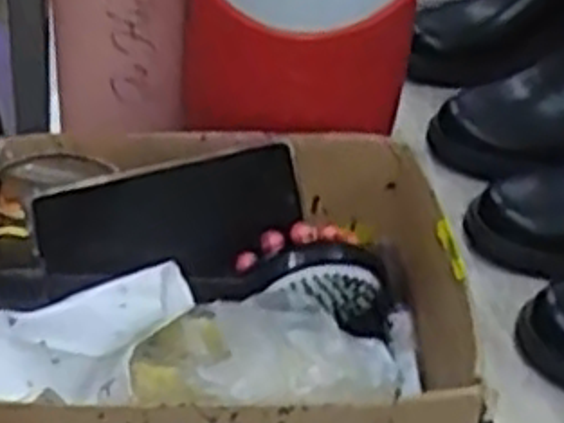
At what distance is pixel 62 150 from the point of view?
0.637 metres

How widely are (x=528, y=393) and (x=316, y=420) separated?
22.7 cm

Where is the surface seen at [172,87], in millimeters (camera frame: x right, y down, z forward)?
(-72, -82, 703)

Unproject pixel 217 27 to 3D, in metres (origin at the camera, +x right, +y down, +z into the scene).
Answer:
(-0.044, -0.124, 0.722)

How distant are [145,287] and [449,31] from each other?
1.521 ft

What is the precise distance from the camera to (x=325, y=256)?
1.983 feet

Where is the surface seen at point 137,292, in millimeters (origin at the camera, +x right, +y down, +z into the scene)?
(-75, 42, 556)

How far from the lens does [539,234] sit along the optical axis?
0.759 m

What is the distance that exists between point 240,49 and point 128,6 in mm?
96

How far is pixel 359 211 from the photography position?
2.234 feet

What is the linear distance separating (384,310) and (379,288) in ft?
0.049

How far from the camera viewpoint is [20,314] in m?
0.549

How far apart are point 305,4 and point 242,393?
0.228 metres

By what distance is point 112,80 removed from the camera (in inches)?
27.87

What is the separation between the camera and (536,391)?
696 mm

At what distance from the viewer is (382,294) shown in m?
0.624

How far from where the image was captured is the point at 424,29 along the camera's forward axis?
924 millimetres
